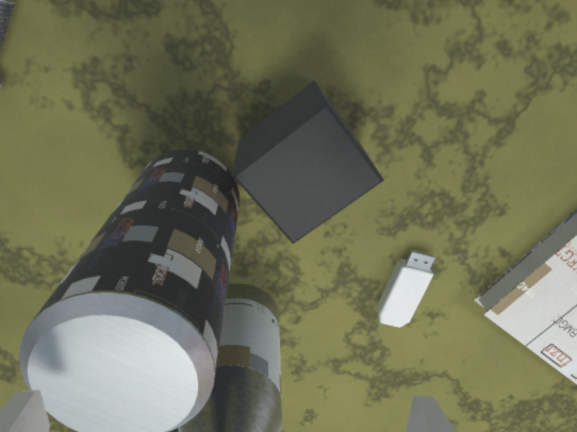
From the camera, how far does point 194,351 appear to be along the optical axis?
12.2 centimetres

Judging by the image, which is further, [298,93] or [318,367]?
[318,367]

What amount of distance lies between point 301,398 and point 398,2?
0.805 feet

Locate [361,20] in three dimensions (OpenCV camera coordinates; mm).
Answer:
(33, -90, 213)

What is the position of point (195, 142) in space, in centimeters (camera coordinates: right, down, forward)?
(-4.7, -3.7, 23.3)

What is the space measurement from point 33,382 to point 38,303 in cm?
16.8

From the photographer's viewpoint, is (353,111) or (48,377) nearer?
(48,377)

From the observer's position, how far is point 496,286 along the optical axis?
27.4cm

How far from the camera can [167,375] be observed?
0.123 meters

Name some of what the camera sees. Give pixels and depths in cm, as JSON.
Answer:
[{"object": "block", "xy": [303, 164], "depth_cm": 18.3}, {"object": "plug", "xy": [405, 288], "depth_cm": 26.3}, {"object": "bottle", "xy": [240, 392], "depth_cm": 19.7}, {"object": "can", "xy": [141, 306], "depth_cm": 11.7}]

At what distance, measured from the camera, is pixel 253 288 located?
0.880 ft

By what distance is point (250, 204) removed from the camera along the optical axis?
249mm

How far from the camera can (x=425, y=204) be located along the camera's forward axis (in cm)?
25.3

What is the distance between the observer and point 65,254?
0.257 meters

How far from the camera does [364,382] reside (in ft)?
1.005

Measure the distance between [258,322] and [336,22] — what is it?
153mm

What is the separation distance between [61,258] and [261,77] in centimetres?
15.1
